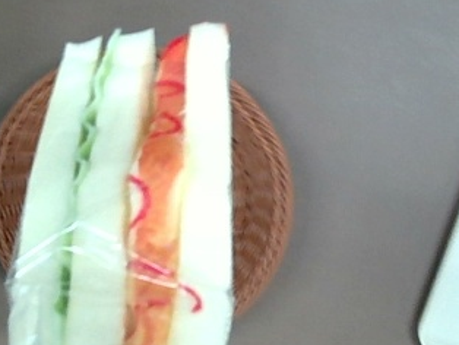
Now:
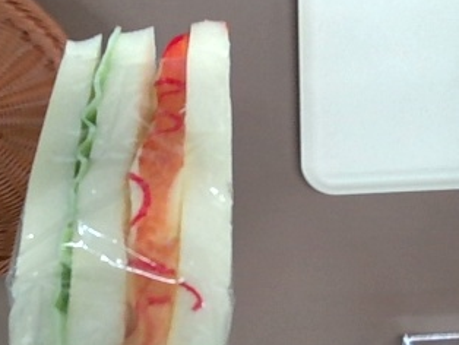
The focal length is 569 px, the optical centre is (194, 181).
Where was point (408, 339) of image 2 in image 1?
out of view
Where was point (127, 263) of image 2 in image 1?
moved
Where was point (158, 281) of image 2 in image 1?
moved
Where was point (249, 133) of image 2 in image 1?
[383, 285]
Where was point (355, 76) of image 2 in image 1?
out of view
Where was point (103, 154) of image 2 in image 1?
moved
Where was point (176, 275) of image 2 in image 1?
moved
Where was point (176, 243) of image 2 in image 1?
moved
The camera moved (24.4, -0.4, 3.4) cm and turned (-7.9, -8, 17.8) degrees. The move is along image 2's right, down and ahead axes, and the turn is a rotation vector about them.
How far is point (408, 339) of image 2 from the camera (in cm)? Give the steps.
Same point in image 1: out of view, so can't triangulate
Depth ≈ 60.6 cm
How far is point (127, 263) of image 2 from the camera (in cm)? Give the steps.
Same point in image 1: it moved, so can't triangulate
Depth ≈ 13.7 cm
